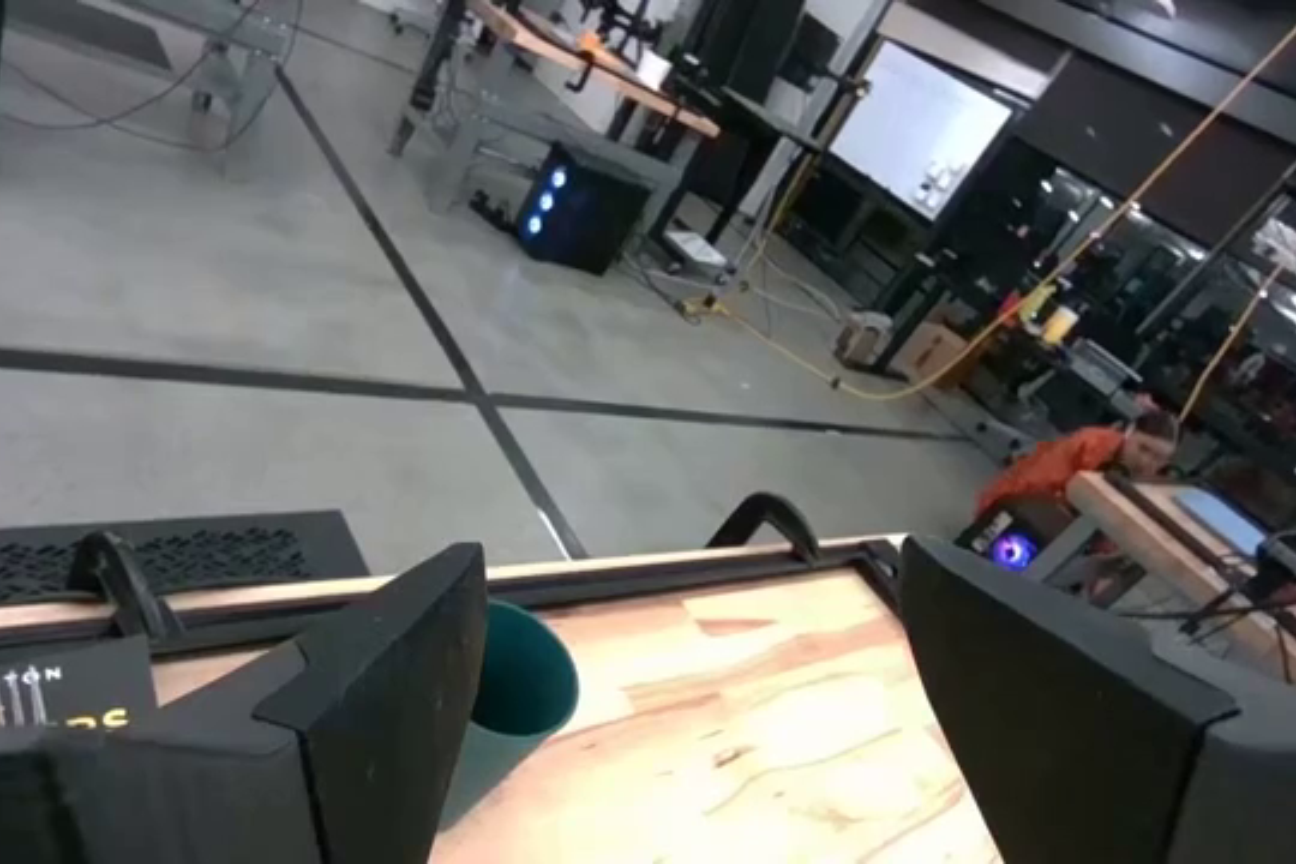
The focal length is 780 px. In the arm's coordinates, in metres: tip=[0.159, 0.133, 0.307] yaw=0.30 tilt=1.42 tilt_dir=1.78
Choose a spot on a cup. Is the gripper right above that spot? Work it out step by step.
Cup: at (524, 680)
Spot straight below the gripper: below the picture
Error right in the picture ≈ 0.067 m
Error up in the picture ≈ 0.201 m
Picture right, in the arm's axes = (cos(yaw), sin(yaw)) = (cos(0.30), sin(0.30)) = (0.955, 0.296)
Picture up, in the arm's axes = (-sin(yaw), cos(yaw)) = (-0.296, 0.955)
Move = error right × picture right + error up × picture up = 0.067 × (0.955, 0.296) + 0.201 × (-0.296, 0.955) = (0.004, 0.212) m
New position = tip + move = (0.159, 0.133) + (0.004, 0.212) = (0.163, 0.345) m
Distance to move = √(0.004² + 0.212²) = 0.212 m
Lined up (within 0.02 m)? 0.212 ≥ 0.02, so no
